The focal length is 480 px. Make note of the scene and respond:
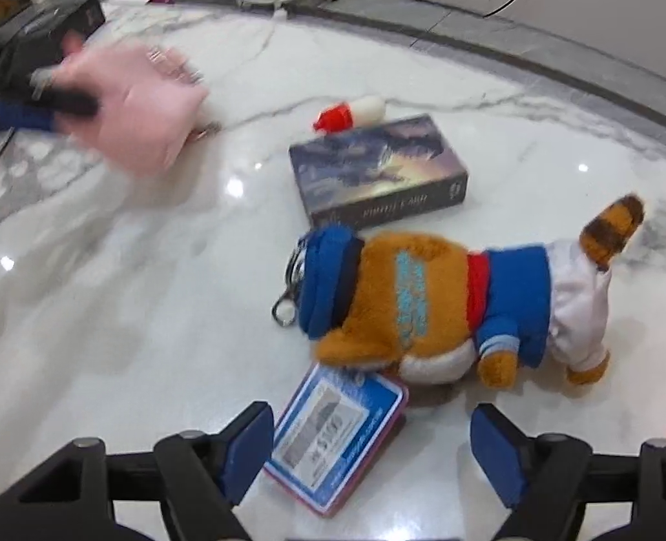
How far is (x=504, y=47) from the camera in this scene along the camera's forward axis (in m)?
1.10

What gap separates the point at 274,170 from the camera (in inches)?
11.77

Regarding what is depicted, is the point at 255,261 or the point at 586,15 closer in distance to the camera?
the point at 255,261

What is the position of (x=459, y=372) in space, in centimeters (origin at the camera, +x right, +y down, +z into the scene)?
(4.8, 3.9, 17.7)

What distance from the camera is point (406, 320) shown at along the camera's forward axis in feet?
0.56

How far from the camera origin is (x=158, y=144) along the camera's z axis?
252 millimetres

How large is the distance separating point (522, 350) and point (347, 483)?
8.4 centimetres

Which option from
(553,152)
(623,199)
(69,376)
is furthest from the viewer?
(553,152)

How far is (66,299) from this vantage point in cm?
26.1

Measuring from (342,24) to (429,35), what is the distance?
0.817ft

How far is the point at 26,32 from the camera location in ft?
1.48

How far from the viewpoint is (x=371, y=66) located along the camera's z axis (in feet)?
1.18

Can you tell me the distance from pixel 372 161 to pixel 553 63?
1.05m

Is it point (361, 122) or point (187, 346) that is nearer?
point (187, 346)

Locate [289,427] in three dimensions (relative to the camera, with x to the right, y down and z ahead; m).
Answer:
(-0.018, 0.062, 0.187)

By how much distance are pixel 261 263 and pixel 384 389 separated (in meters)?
0.11

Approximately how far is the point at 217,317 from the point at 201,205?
8.3 centimetres

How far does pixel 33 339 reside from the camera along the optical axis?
0.815 feet

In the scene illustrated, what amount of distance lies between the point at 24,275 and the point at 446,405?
0.28 m

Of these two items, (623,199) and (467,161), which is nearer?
(623,199)

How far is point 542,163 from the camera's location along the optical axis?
0.28 meters

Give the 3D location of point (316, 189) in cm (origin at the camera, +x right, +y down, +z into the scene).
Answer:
(-0.9, -4.2, 25.1)

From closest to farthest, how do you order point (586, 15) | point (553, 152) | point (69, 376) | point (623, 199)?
point (623, 199) < point (69, 376) < point (553, 152) < point (586, 15)
